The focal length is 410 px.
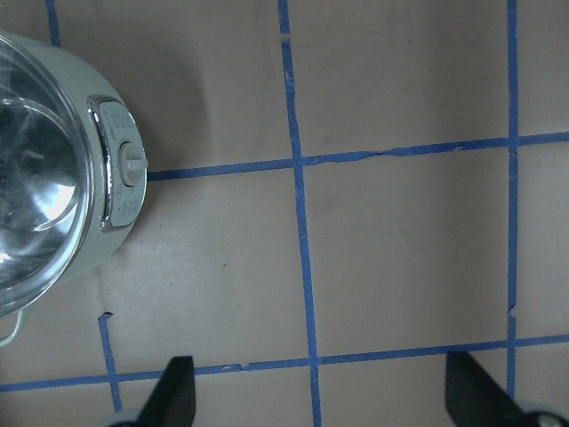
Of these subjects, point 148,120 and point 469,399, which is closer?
point 469,399

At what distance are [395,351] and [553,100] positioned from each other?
333mm

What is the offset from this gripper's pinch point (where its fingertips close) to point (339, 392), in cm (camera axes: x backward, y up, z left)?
(-34.2, -16.2, -4.9)

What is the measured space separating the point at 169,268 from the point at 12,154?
19.6 cm

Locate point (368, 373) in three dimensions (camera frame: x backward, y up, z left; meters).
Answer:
(-0.497, -0.196, -0.095)

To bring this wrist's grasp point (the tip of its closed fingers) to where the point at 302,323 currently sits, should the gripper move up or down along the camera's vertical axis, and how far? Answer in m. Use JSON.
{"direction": "down", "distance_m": 0.073}

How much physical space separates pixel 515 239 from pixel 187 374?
0.444m

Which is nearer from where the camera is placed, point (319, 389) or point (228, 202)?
point (228, 202)

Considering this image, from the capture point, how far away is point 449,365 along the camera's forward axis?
0.143 metres

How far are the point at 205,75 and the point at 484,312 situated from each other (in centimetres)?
41.8

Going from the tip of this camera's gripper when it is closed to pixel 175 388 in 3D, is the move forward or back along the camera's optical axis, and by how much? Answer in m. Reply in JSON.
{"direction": "back", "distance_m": 0.038}

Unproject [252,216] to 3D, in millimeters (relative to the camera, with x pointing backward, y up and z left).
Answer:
(-464, -6, 42)

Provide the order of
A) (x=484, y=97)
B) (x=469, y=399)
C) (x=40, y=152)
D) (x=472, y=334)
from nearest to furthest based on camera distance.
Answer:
(x=469, y=399)
(x=40, y=152)
(x=484, y=97)
(x=472, y=334)

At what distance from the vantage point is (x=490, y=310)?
1.586ft

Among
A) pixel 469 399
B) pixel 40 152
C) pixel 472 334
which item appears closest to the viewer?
pixel 469 399

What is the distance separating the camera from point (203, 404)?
0.504m

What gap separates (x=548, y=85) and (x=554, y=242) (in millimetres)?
175

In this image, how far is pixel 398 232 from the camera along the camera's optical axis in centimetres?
46.7

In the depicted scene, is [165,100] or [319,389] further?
[319,389]

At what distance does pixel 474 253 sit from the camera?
0.472 meters

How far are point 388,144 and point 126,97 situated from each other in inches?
11.31

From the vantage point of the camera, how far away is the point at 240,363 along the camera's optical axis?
49.5cm

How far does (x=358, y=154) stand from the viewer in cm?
45.2

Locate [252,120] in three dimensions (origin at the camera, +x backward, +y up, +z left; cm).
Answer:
(-44.6, 9.8, 4.0)

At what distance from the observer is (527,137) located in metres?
0.449

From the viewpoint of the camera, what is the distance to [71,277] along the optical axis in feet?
1.168

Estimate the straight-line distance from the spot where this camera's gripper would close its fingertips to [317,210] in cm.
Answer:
31.0
